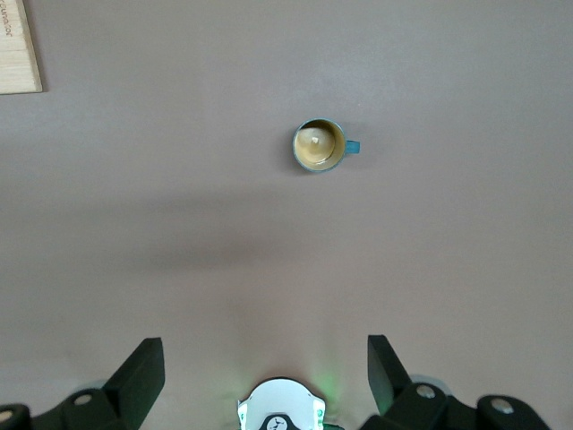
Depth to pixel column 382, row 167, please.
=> 62.3 centimeters
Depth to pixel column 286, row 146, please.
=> 61.6 centimeters
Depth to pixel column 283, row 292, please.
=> 68.7 centimeters
